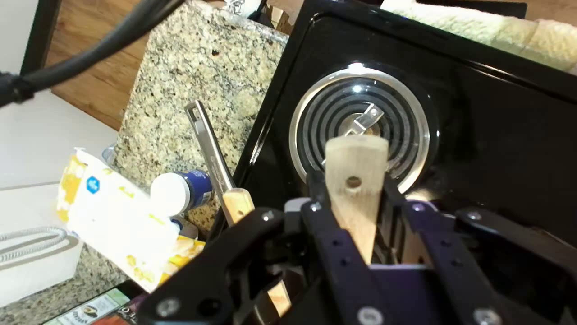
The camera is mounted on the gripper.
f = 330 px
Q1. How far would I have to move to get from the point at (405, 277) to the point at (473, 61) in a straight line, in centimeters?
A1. Close to 37.0 cm.

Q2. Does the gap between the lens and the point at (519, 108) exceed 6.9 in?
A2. Yes.

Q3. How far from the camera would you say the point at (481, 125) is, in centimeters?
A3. Depth: 38.8 cm.

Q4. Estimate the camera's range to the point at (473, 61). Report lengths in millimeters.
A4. Roughly 381 mm from the viewpoint.

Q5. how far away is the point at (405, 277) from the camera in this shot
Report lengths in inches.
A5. 3.7 in, roughly.

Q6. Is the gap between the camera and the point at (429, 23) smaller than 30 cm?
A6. No.

